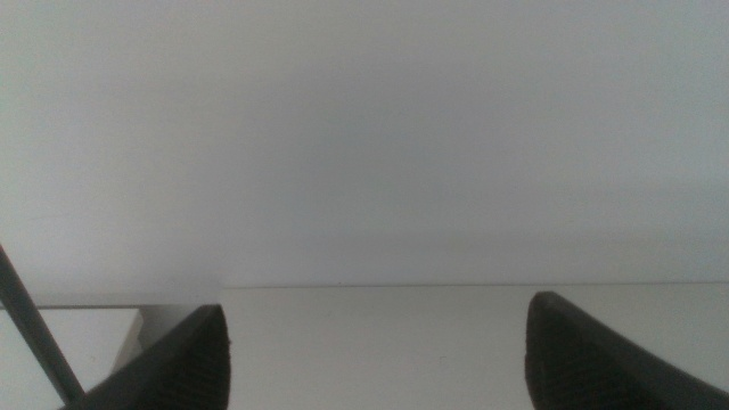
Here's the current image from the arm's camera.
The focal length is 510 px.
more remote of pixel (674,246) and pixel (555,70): pixel (674,246)
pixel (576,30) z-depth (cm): 53.5
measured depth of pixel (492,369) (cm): 58.9
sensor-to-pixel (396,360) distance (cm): 60.4
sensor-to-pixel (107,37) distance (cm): 53.9
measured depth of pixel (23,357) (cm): 61.5
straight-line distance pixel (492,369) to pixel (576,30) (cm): 37.9
